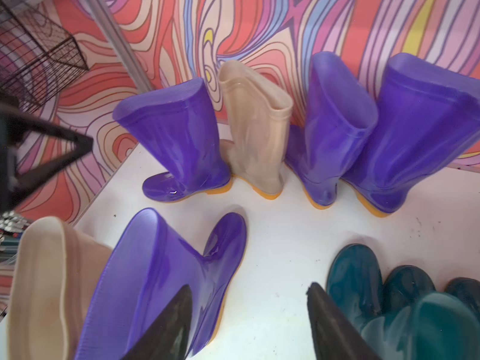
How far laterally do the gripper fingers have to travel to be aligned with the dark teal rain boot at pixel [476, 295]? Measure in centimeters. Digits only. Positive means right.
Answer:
35.5
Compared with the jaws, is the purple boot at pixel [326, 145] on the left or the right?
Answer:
right
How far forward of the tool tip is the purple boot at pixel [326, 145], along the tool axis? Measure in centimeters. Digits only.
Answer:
23.6
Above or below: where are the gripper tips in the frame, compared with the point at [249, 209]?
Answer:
below
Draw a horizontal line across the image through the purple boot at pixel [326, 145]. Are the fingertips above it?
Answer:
no
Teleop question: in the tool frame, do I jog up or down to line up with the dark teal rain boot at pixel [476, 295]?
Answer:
down
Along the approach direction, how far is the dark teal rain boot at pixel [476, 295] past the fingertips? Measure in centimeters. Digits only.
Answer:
15.0
